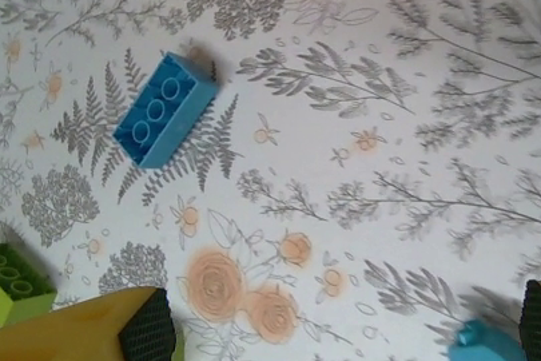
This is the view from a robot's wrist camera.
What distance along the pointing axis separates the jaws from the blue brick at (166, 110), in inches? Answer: 8.1 in
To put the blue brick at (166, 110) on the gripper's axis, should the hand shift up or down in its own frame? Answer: down
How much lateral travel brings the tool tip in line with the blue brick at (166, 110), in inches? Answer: 4.0 in left
